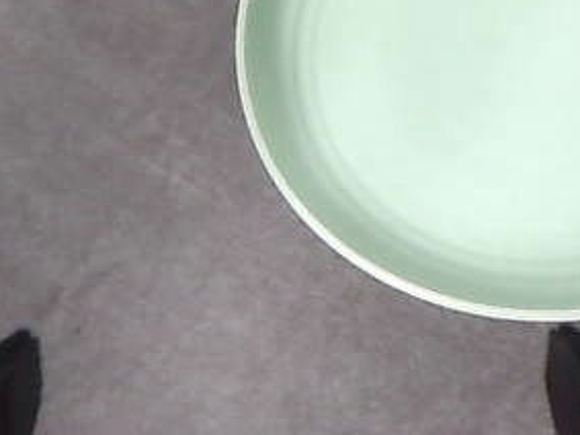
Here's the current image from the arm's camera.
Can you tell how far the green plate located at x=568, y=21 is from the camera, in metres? 0.311 m.
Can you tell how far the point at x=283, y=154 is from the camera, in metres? 0.312 m.
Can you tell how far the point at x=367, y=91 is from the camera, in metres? 0.326 m.
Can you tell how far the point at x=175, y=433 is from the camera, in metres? 0.319 m.
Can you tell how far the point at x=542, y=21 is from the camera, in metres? 0.314 m.
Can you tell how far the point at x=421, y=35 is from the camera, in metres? 0.325 m.
